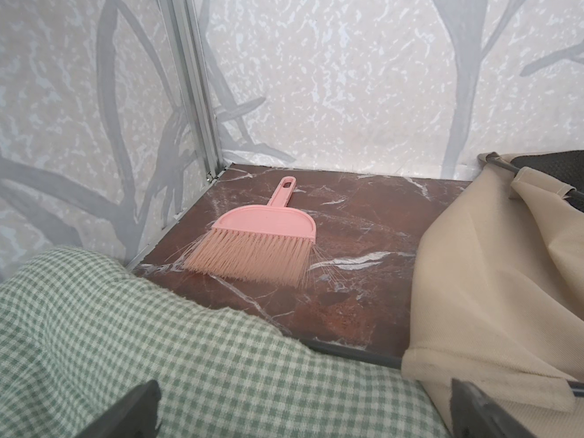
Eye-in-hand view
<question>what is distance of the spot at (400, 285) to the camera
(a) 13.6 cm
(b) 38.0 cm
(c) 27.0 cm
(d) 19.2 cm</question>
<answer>c</answer>
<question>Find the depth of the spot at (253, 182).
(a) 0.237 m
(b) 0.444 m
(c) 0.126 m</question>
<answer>b</answer>
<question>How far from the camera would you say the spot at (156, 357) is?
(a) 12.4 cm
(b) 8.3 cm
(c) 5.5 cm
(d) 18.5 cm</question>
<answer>d</answer>
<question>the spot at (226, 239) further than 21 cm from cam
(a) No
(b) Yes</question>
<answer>b</answer>
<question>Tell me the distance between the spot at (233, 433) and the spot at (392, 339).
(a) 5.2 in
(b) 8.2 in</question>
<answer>a</answer>
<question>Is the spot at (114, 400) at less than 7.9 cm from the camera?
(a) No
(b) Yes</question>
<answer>a</answer>
